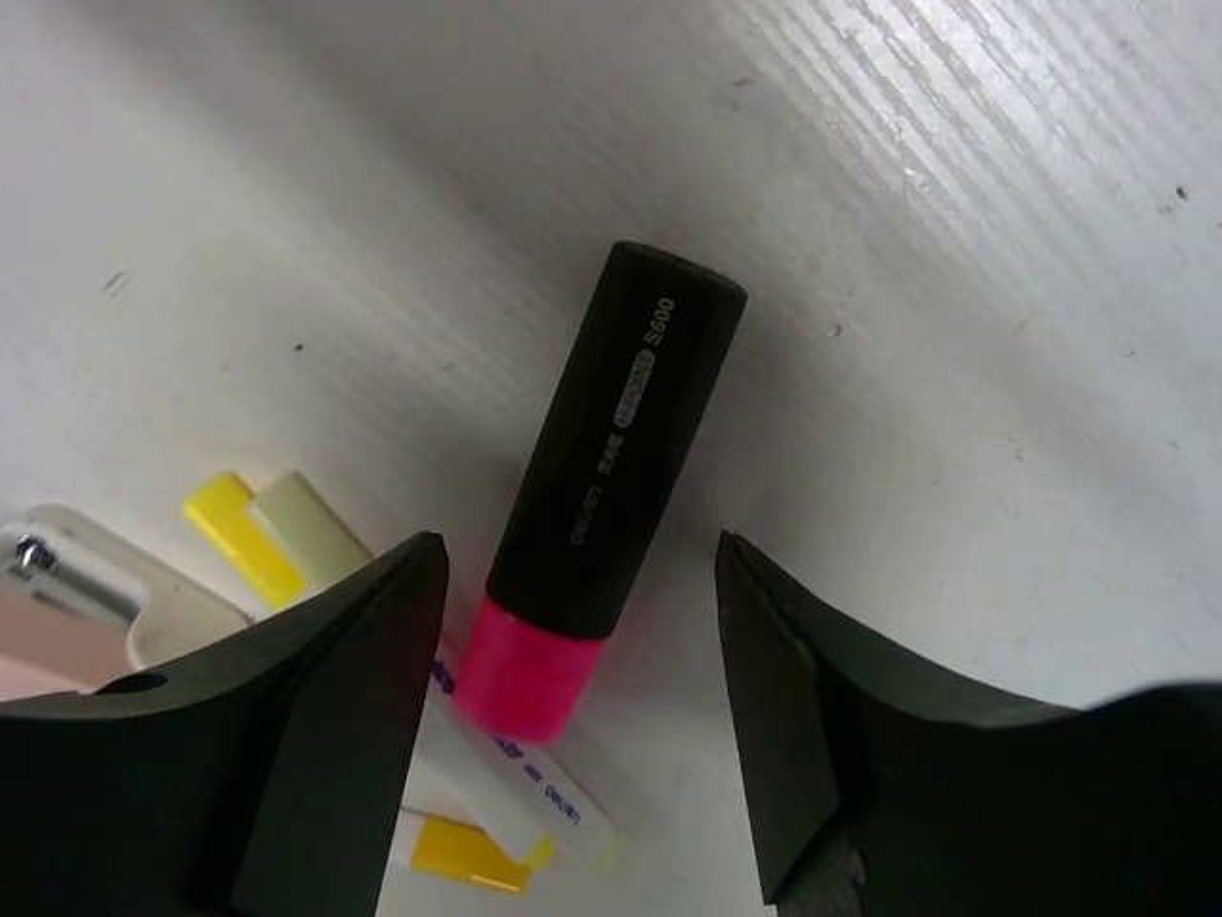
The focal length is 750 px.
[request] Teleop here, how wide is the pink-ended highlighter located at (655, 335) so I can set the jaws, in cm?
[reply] Approx. 2.6cm.
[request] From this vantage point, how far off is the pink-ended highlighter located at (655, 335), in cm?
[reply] Approx. 12.2cm.
